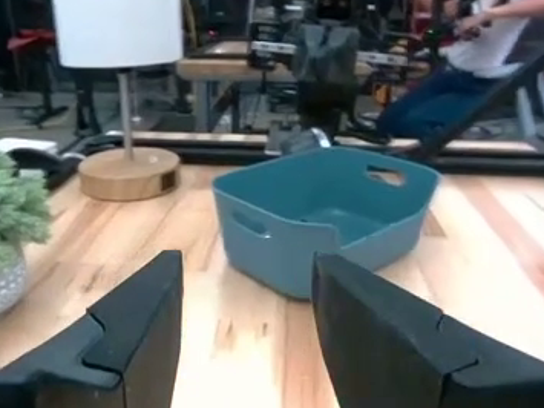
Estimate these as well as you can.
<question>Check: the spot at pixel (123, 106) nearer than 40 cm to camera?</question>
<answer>No.</answer>
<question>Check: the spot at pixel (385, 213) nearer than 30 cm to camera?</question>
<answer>No.</answer>
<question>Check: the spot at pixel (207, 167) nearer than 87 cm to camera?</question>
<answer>Yes.</answer>
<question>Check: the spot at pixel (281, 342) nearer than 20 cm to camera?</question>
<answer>No.</answer>
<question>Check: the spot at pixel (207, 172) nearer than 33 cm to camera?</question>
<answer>No.</answer>
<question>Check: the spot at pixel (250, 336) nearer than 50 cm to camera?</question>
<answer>Yes.</answer>
